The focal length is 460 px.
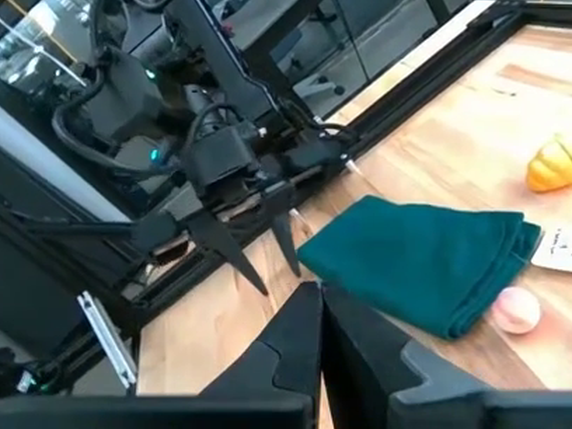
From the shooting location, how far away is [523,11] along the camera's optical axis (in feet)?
2.10

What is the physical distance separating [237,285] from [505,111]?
15.98 inches

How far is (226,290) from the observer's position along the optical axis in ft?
2.11

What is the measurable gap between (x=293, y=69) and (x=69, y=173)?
1.89m

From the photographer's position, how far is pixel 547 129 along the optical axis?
473mm

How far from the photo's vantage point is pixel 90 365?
0.74 m

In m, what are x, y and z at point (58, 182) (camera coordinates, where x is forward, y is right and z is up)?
(3.343, -1.693, 0.234)

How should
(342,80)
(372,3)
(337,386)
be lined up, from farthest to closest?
(372,3) > (342,80) > (337,386)

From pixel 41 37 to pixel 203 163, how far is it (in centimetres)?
350.6

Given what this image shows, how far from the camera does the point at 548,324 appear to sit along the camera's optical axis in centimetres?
33.2

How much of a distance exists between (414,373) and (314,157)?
597mm

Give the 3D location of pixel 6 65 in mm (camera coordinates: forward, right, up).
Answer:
(3213, -2001, 1067)

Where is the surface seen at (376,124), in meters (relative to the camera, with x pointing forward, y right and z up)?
(0.684, 0.135, 0.135)

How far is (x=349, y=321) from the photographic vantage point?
0.267 feet

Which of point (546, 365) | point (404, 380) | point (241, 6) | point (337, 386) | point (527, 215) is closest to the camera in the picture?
point (404, 380)

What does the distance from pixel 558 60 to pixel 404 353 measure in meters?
0.60

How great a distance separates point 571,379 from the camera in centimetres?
29.7

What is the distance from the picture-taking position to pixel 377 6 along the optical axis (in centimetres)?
374.3

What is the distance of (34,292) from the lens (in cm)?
286.8

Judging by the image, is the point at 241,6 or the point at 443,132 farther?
the point at 241,6

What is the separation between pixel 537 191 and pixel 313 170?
1.010 ft

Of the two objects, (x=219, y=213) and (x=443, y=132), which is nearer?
(x=219, y=213)

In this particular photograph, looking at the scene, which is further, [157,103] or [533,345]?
[157,103]
